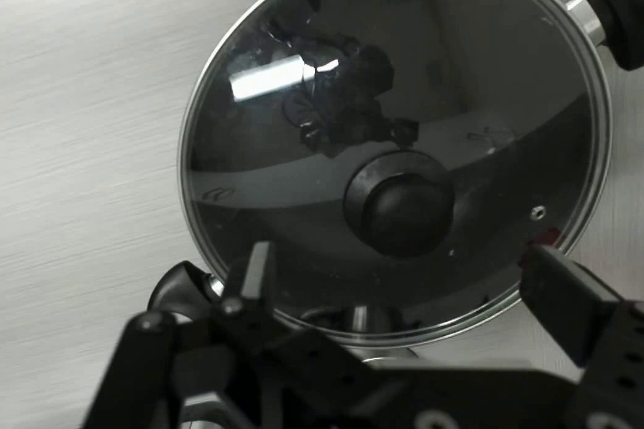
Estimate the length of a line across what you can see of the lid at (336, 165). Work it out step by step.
True size ≈ 24.1 cm
Endpoints: (179, 165), (605, 165)
Size in pixels = 605 - 179 = 426 px
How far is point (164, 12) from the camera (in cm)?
32.1
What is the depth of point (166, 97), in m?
0.347
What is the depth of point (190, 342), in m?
0.109
